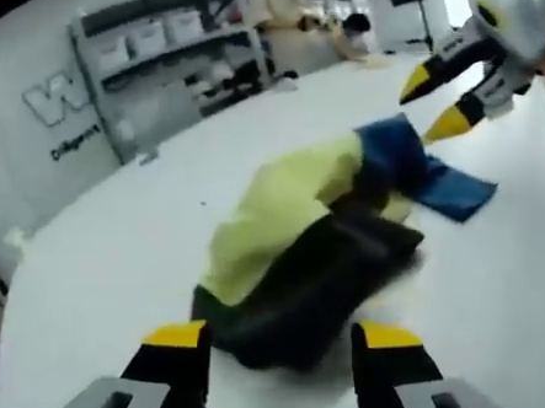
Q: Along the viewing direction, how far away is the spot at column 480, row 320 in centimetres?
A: approx. 12.7cm
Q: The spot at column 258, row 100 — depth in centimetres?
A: approx. 99.4cm
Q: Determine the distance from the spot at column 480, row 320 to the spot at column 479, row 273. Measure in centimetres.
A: approx. 4.4cm
